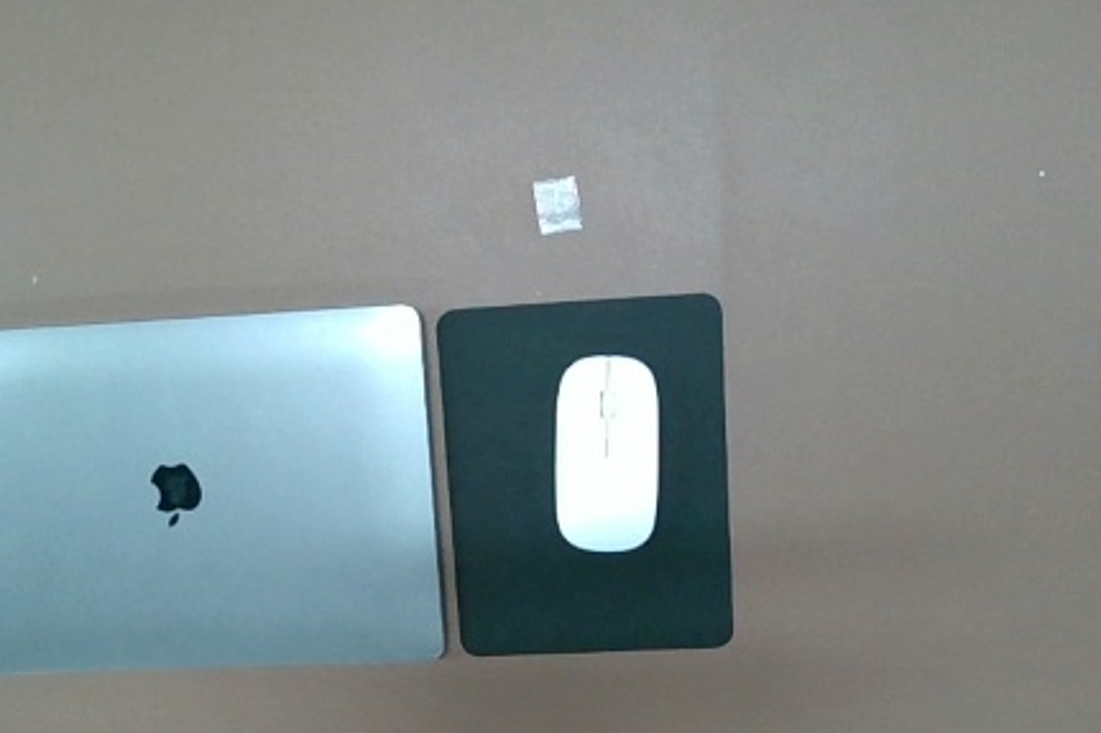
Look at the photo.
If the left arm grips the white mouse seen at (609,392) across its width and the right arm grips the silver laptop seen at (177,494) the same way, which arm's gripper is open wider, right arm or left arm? right arm
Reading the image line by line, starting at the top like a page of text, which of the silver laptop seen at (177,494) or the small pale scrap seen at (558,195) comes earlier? the small pale scrap
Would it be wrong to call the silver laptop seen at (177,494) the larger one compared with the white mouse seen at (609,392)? no
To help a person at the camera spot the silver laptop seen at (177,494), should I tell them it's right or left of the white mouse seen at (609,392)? left
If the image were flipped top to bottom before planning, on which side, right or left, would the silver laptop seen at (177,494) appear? left
